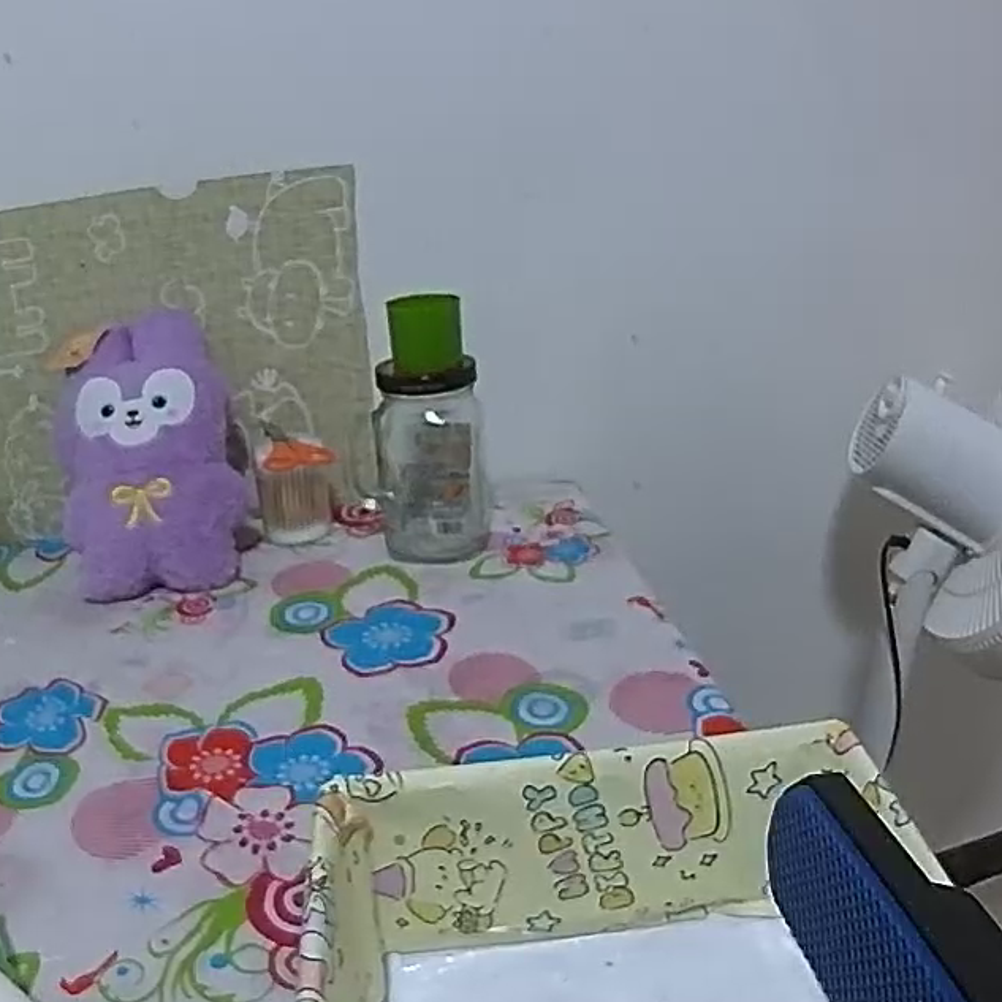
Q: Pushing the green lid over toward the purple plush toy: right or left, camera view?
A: left
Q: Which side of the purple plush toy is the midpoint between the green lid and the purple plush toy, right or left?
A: right
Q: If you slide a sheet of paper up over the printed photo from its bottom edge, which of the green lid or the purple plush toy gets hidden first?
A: the purple plush toy
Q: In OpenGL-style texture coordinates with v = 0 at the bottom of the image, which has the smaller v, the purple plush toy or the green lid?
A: the purple plush toy
